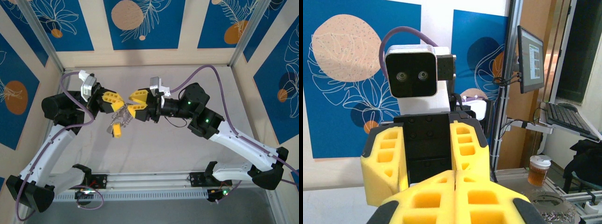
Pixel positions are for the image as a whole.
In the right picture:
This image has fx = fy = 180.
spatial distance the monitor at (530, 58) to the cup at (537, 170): 510 millimeters
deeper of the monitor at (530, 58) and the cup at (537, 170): The cup
